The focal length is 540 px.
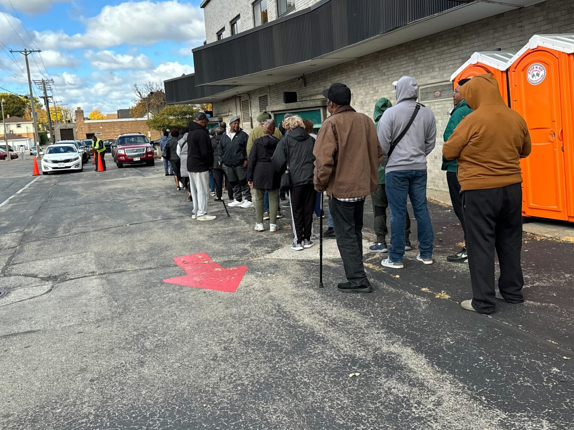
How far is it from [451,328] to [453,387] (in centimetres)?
98

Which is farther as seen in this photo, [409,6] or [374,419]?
[409,6]

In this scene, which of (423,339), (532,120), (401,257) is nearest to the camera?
(423,339)

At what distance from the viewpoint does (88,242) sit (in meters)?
8.79

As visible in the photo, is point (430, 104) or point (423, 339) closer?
point (423, 339)

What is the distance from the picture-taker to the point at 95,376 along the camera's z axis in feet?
12.7

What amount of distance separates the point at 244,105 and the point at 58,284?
1987 centimetres

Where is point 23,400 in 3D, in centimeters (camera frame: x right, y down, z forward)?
(-172, 121, 355)

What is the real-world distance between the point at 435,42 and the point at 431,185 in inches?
125

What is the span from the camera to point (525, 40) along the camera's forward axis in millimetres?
9145

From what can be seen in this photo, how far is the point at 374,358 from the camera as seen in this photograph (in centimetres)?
390

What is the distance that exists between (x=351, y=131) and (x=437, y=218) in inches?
169

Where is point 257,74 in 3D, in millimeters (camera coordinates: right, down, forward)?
(-977, -4601, 17319)

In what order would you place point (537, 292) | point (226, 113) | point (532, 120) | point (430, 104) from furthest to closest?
point (226, 113) → point (430, 104) → point (532, 120) → point (537, 292)

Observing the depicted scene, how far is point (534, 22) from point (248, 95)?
16771 millimetres

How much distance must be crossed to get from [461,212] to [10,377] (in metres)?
4.77

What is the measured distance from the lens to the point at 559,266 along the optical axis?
19.1 ft

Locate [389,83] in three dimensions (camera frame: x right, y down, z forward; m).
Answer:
(2.53, -3.25, 13.15)

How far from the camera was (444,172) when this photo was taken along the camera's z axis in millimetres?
12143

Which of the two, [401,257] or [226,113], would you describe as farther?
[226,113]

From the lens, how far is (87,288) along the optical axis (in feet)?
20.1

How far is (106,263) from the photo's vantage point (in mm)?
7318

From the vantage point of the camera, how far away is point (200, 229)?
30.7 ft
